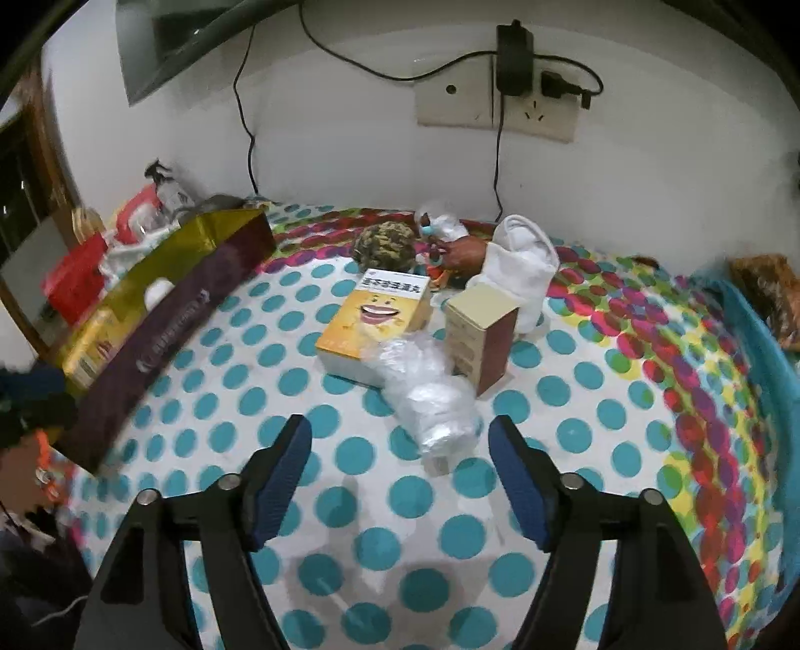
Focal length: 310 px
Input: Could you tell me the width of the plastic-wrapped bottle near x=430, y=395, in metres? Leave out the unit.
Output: 0.036
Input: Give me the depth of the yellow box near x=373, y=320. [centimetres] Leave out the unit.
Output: 19.7
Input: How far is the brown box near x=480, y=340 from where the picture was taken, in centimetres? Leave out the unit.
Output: 14.8
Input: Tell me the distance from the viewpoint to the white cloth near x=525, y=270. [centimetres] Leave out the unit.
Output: 17.1
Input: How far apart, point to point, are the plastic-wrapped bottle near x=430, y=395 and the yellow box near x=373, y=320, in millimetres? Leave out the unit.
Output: 70
